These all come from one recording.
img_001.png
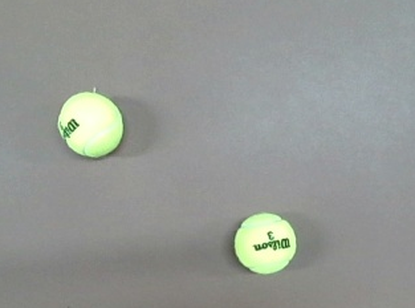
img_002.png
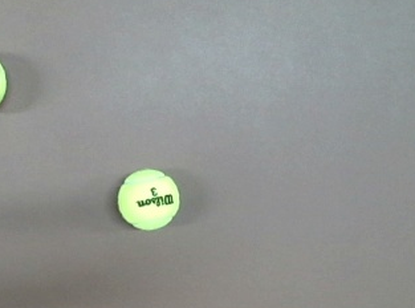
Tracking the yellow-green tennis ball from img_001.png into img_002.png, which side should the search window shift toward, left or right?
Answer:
left
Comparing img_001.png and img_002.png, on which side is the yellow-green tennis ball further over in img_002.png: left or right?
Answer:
left
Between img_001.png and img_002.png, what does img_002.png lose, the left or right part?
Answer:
left
